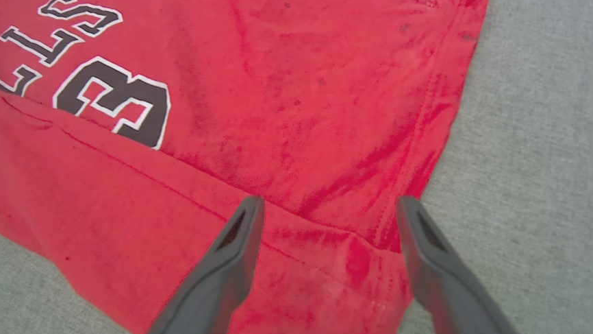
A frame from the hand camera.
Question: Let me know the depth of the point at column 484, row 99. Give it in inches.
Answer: 6.9 in.

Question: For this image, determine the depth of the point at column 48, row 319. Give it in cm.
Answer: 16.0 cm from the camera.

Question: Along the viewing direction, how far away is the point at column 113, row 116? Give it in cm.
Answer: Somewhere near 19.6 cm.

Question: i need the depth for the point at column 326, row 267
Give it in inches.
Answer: About 5.7 in.

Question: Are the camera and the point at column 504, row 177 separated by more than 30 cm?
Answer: Nope.

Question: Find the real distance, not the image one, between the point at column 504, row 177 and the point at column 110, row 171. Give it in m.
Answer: approx 0.199 m

